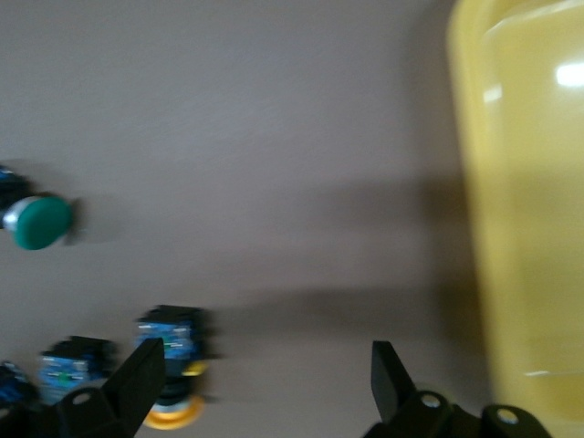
Query: Test item: indicate whether the yellow tray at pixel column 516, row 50 is located left or right of the gripper.
Result: right
Query: For alignment with the yellow tray, how much vertical motion in the tool frame does the gripper need? No need to be exact. Spell it out.
Result: one hundred forty-nine millimetres up
Query: Forward gap along the gripper's axis between gripper tips and the yellow tray? No need to be exact. Spell it out.
Result: forty-four millimetres
